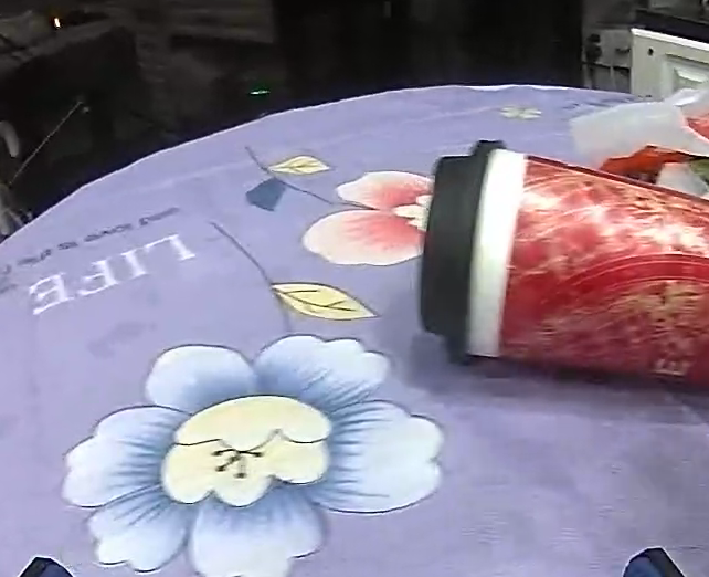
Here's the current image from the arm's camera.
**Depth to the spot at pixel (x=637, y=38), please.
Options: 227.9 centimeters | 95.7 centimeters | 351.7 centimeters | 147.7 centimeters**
95.7 centimeters

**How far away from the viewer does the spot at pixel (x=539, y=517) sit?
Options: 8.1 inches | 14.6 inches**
8.1 inches

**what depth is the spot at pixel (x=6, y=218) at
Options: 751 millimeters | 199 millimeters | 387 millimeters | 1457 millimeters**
751 millimeters

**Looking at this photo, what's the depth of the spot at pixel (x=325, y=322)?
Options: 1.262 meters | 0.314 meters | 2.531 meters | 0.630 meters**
0.314 meters

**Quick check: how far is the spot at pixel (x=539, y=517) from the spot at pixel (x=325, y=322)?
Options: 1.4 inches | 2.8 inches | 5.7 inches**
5.7 inches

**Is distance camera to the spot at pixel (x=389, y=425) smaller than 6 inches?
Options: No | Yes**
No

